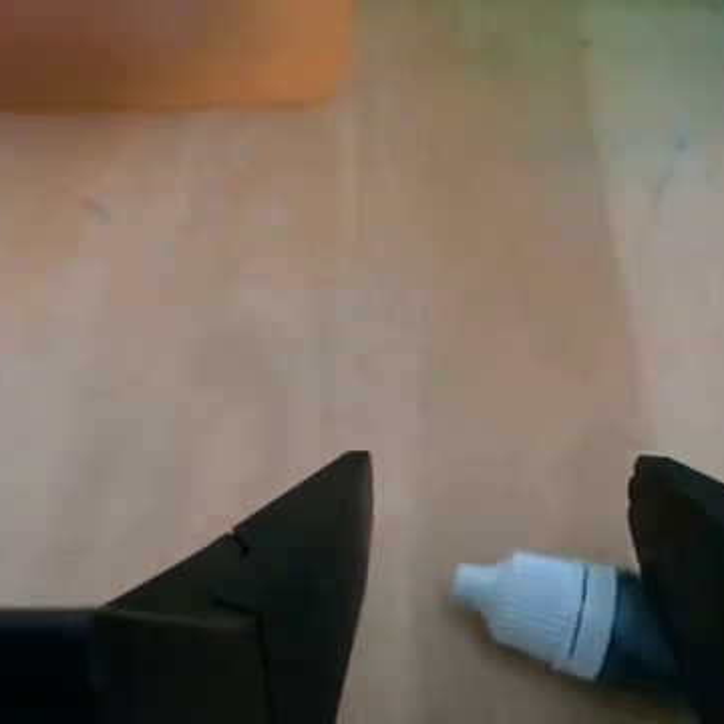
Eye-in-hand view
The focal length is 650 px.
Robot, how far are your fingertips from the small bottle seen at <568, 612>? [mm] Roughly 24 mm.
